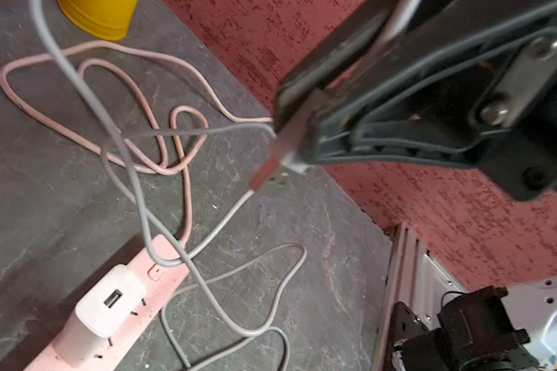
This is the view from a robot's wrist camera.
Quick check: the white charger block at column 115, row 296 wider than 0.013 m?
Yes

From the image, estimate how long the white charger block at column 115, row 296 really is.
Around 0.070 m

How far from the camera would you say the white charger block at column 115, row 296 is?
Around 0.226 m

